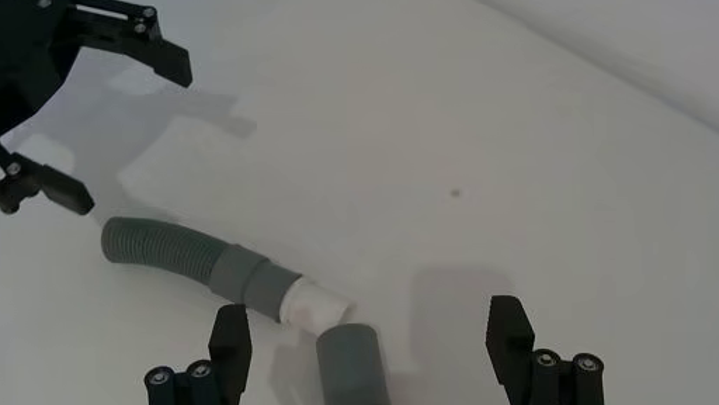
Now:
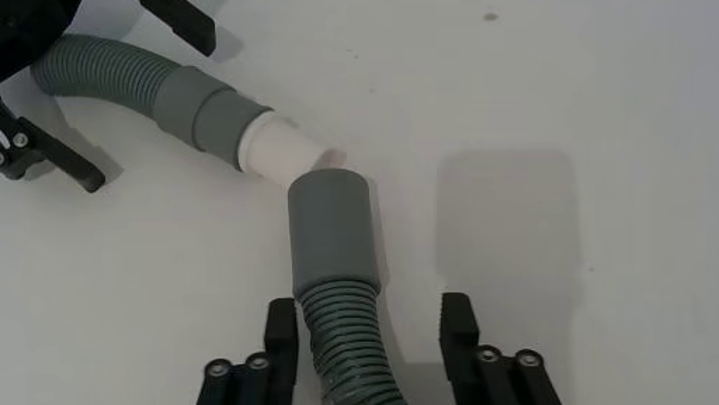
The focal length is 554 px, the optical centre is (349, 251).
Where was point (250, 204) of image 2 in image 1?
[288, 352]
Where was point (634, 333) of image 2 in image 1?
out of view
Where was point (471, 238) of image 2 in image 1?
[459, 375]
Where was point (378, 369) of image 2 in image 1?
out of view
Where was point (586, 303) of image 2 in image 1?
out of view
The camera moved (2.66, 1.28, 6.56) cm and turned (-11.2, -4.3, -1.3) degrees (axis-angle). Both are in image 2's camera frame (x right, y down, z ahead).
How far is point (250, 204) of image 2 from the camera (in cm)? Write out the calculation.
In image 1: (288, 352)
Lens distortion: small
With the camera's turn undone = (288, 352) rotated by (11.2, 4.3, 1.3) degrees = (330, 241)
Shift in x = 330 - 250 = 80 px
Pixels from centre = 330 - 349 = -19 px
Depth = (focal length * move right - pixels from centre * move ahead) / shift = (554 * 2.66 - (-19) * 6.56) / 80 = (1473.64 - (-124.64)) / 80 = 1598.28 / 80 = 20.0 cm
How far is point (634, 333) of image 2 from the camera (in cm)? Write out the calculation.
In image 1: out of view, so can't triangulate
Depth by eye ~ 16.6 cm
